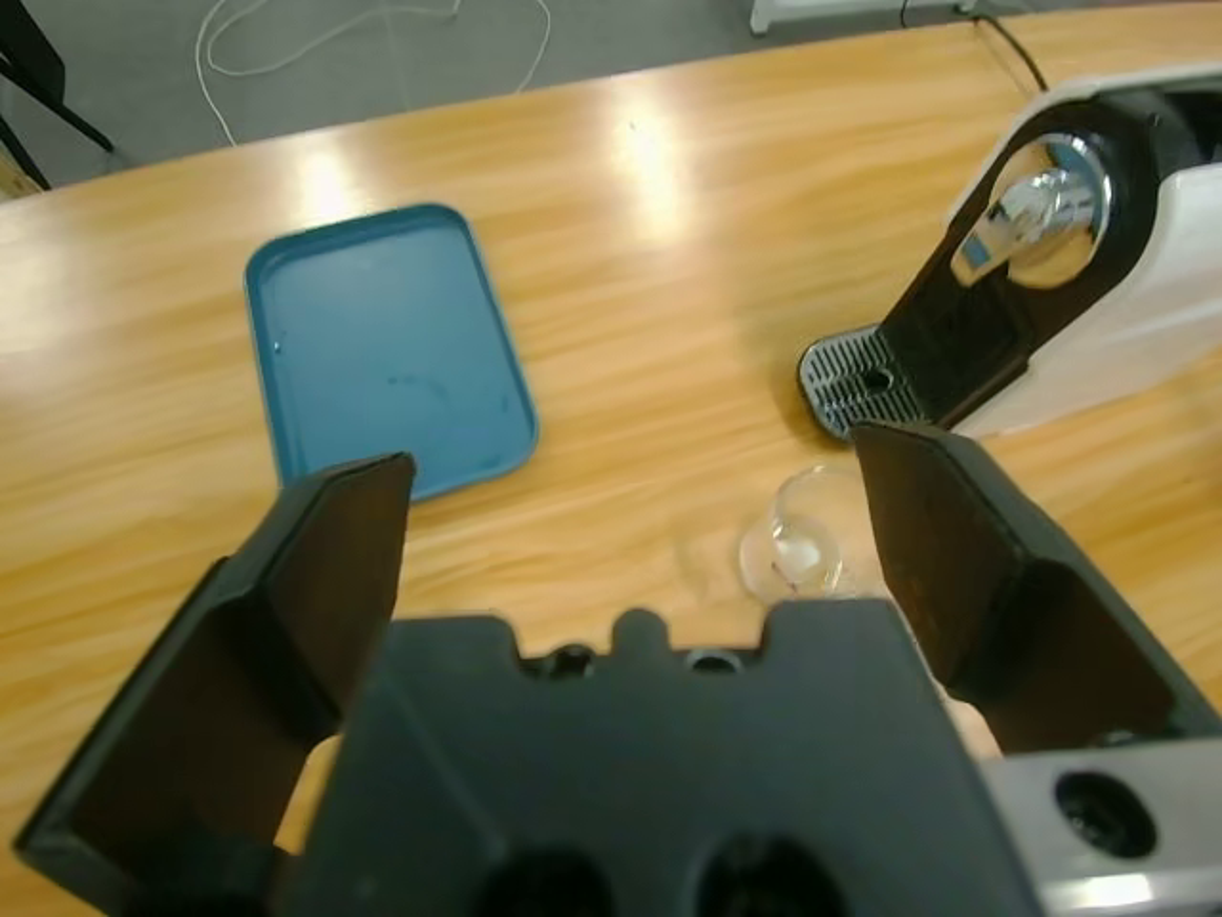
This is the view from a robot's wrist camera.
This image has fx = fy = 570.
If you cut the photo in half but wanted to keep the part of the white coffee machine near [1066, 295], which half would you throw away, left or right? Format: JSON
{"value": "left"}

Would the white coffee machine near [1066, 295] be right of centre in a horizontally flipped copy of this image? Format: JSON
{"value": "no"}

Is less or more of the blue tray near [384, 352] found on the photo's right half than on its left half? Format: JSON
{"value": "less"}

